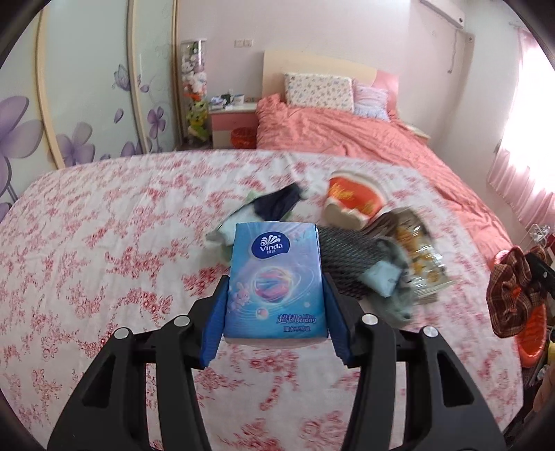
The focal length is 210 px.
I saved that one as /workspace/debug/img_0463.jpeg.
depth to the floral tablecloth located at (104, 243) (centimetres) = 21.8
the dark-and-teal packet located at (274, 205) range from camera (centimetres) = 21.9
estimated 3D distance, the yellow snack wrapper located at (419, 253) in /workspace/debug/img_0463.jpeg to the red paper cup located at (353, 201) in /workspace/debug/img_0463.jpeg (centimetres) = 10.9
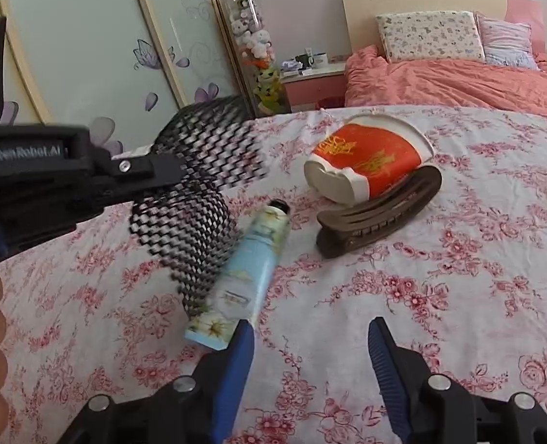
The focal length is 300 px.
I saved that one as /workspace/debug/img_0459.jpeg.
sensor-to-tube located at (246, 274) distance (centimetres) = 16.9
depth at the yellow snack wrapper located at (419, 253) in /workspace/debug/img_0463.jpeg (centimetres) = 21.5
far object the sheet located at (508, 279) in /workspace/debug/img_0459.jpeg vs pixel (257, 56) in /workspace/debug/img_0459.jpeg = pixel (257, 56) in /workspace/debug/img_0459.jpeg
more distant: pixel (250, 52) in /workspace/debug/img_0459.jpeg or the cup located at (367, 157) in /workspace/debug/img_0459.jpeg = pixel (250, 52) in /workspace/debug/img_0459.jpeg
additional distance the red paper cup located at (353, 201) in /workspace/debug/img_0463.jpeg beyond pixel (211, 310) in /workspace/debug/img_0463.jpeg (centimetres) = 18.0
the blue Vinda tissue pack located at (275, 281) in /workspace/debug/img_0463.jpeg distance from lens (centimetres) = 10.7
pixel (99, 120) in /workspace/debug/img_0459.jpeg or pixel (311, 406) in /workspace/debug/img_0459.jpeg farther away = pixel (99, 120) in /workspace/debug/img_0459.jpeg
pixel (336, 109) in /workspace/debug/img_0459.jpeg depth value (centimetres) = 38.9
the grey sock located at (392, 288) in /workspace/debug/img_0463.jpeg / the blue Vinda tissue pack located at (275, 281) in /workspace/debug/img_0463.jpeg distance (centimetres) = 13.8
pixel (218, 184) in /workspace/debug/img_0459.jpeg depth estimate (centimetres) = 19.2
